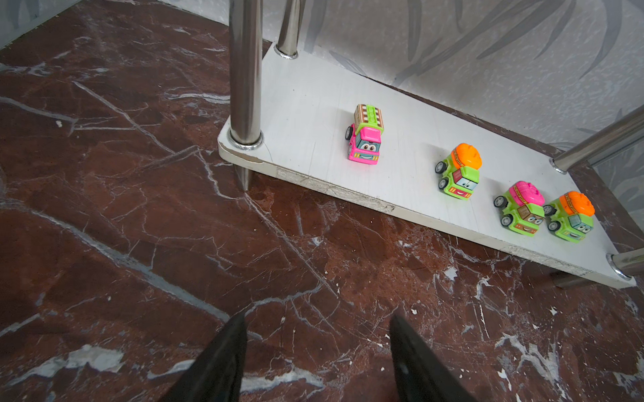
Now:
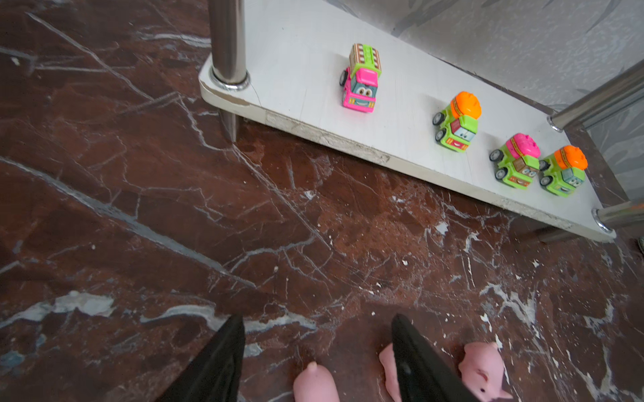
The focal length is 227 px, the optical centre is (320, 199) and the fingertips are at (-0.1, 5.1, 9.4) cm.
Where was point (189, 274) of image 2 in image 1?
[197, 326]
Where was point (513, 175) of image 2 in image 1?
[518, 222]
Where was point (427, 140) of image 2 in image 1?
[430, 189]
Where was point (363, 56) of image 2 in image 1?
[366, 115]
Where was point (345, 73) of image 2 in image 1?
[350, 129]
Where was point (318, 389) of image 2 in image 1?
out of view
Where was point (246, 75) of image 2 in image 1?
[260, 135]
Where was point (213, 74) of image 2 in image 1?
[231, 135]
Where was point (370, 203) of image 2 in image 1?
[376, 249]
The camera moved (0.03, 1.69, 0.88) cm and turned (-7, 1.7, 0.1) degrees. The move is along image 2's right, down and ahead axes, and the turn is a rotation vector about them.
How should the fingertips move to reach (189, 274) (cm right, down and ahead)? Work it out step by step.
Same point in image 1: (197, 326)
Lens distortion: small, but non-square pixels can throw off triangulation
Estimated depth ≈ 17.6 cm
Right of the camera ≈ -10.2 cm
Down from the camera ≈ 5.4 cm
Offset = (right, down, depth) - fingertips = (-10.2, 5.4, 17.6) - (-0.1, 5.1, 9.4) = (-10.1, 0.3, 8.2) cm
Between the fingers? no
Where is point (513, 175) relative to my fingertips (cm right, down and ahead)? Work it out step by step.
Same point in image 1: (518, 222)
Lens distortion: small, but non-square pixels can throw off triangulation
Estimated depth ≈ 23.3 cm
Right of the camera = (x - centre x) × depth / focal length = (513 - 320) × 23.3 / 227 = 19.8 cm
Down from the camera = (y - centre y) × depth / focal length = (175 - 199) × 23.3 / 227 = -2.5 cm
Offset = (right, down, depth) - fingertips = (19.8, -2.5, 23.3) - (-0.1, 5.1, 9.4) = (19.9, -7.6, 13.9) cm
Between the fingers? no
